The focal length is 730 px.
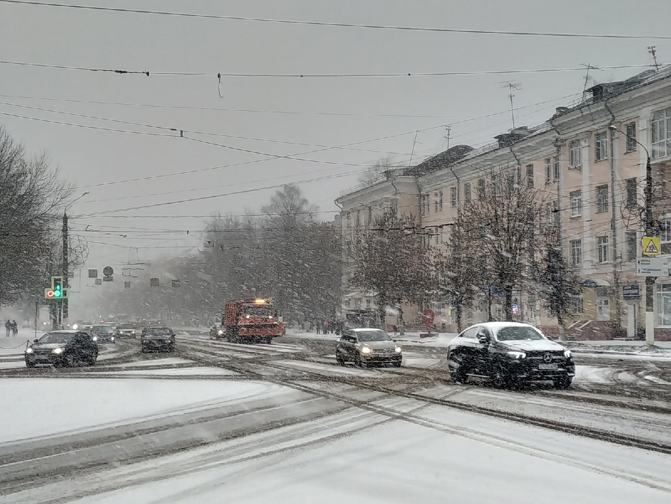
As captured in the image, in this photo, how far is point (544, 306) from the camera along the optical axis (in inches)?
1672

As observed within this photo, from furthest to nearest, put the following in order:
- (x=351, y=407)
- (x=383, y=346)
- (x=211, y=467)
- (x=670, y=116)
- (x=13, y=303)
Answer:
(x=13, y=303)
(x=670, y=116)
(x=383, y=346)
(x=351, y=407)
(x=211, y=467)

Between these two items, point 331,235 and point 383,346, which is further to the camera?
point 331,235

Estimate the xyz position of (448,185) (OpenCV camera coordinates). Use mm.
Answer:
(10101, -5976, 64875)

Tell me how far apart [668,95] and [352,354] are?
24475 mm

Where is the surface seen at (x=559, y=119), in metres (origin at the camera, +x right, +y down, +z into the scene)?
(14.50, -8.59, 47.06)

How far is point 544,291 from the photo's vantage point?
137ft

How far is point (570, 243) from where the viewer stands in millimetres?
47312

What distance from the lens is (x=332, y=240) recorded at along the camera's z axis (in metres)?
77.0

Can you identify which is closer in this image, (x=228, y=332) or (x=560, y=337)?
(x=560, y=337)

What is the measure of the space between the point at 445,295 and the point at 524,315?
577 centimetres

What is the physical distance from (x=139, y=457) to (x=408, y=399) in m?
6.98

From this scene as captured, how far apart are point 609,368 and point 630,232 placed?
20.8 meters

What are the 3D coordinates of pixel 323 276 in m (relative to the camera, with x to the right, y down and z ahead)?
(-1.28, 2.59, 75.44)

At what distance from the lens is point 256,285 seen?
259ft

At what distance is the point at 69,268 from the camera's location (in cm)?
5956

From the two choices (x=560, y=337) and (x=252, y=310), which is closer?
(x=560, y=337)

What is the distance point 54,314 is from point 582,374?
103 ft

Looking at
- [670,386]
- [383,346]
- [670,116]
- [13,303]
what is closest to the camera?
[670,386]

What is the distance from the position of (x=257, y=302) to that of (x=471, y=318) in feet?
61.5

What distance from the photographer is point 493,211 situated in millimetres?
43312

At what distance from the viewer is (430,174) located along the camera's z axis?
67.2m

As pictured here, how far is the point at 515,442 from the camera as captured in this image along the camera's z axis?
973cm
